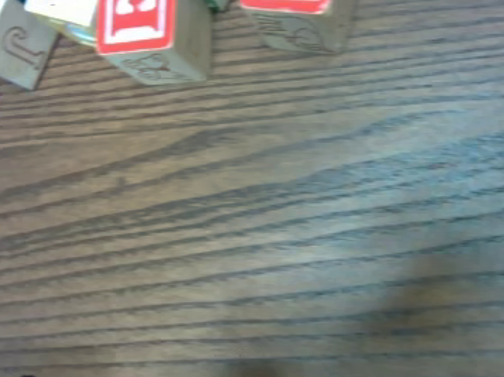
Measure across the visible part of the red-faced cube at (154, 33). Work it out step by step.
Physical size ≈ 4.0 cm
Opposite edges: (98, 33), (211, 33)
Size in pixels = 211 - 98 = 113 px
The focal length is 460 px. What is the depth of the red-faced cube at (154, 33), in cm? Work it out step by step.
Distance from the camera = focal length * physical size / size in pixels = 460 * 4.0 / 113 = 16.3 cm
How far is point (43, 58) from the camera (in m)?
0.198
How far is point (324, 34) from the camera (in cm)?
15.4
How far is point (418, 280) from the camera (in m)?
0.156
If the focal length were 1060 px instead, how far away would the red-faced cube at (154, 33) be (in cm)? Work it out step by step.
Distance from the camera = focal length * physical size / size in pixels = 1060 * 4.0 / 113 = 37.5 cm
